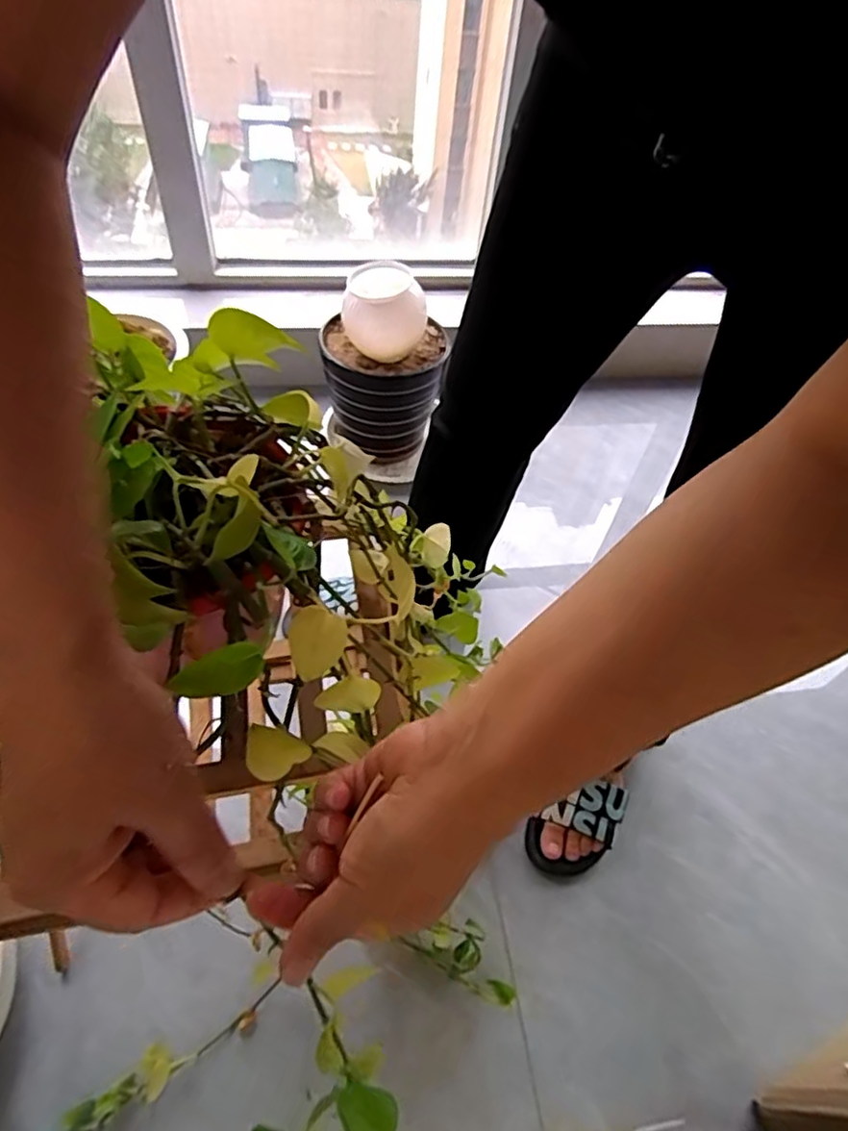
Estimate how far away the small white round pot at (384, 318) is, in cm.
106.3
